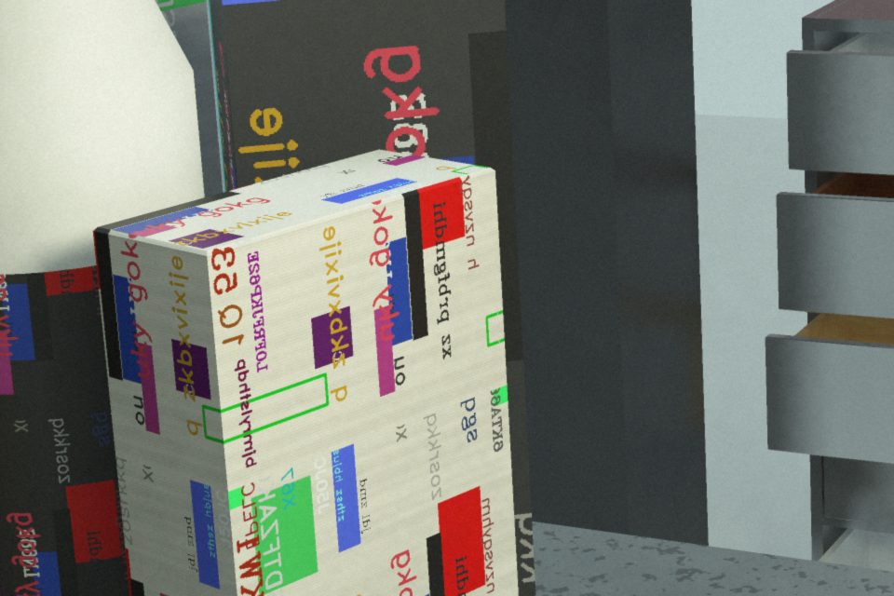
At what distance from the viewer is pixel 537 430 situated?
7.722 ft

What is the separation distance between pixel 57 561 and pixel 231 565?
6.4cm

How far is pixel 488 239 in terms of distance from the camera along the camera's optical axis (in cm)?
56.9

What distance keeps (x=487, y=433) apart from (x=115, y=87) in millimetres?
119

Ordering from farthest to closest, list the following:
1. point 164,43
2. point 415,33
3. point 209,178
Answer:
point 209,178 → point 415,33 → point 164,43

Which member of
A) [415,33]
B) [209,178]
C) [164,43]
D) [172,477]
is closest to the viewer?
[172,477]

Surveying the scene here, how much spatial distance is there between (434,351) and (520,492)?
0.097 metres

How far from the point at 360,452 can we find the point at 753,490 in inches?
107.07

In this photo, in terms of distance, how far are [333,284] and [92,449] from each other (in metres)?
0.076

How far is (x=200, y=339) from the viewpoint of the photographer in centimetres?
51.6

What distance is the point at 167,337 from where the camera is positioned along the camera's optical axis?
525 mm

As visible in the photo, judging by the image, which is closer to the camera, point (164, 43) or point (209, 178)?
point (164, 43)

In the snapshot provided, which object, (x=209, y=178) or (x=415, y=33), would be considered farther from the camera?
(x=209, y=178)

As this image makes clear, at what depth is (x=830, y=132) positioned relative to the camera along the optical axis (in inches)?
97.68

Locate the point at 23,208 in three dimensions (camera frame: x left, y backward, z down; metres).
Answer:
(0.095, -0.550, -0.020)

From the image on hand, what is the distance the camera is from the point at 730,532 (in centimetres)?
309.1

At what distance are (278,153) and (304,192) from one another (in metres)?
0.061

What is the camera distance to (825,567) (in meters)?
0.747

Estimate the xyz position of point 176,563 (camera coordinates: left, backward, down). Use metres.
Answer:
(0.060, -0.542, 0.059)

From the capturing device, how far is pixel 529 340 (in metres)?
2.330

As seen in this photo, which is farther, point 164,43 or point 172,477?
point 164,43

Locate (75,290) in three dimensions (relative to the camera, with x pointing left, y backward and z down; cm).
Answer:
(8.4, -55.7, -0.2)

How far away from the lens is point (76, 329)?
55.9 cm
